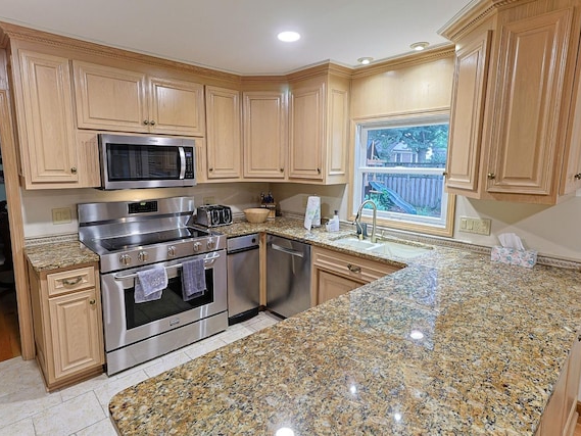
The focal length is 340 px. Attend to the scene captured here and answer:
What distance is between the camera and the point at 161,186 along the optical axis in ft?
8.98

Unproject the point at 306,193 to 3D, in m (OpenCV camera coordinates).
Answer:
(0.17, -0.26, 3.61)

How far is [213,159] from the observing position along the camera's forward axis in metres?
3.18

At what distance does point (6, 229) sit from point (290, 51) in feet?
10.4

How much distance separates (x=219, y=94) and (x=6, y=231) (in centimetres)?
246

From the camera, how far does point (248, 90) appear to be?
329 centimetres

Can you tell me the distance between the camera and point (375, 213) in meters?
2.83

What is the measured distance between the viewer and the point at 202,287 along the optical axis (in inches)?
108

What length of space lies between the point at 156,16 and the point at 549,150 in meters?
2.17

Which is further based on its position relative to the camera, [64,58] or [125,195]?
[125,195]

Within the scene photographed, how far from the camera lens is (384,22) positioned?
204 centimetres

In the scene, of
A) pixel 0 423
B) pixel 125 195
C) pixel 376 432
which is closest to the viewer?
pixel 376 432

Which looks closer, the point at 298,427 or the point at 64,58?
the point at 298,427

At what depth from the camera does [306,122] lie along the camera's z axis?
123 inches

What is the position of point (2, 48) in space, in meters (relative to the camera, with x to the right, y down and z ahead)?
(-1.94, -1.14, 2.26)

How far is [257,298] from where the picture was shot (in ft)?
10.9

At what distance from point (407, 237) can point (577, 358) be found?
51.1 inches

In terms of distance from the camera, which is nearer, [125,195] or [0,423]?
[0,423]

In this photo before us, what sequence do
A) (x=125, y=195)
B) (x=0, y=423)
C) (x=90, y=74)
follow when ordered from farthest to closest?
(x=125, y=195)
(x=90, y=74)
(x=0, y=423)

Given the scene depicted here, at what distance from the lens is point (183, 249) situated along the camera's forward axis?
104 inches

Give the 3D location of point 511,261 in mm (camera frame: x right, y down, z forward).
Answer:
(1352, 270, 2147)

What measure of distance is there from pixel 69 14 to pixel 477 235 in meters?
2.88

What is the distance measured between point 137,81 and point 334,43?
1510 mm
